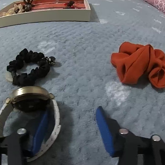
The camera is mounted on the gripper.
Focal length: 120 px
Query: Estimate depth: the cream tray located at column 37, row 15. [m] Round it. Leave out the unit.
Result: 0.25
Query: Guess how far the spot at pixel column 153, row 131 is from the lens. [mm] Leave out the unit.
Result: 107
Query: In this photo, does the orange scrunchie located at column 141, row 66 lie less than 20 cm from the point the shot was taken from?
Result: Yes.
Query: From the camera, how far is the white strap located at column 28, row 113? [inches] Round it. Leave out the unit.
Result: 5
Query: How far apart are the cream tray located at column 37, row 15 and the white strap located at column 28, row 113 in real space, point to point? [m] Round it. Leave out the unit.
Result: 0.26
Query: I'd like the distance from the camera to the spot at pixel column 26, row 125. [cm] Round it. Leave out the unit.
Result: 8
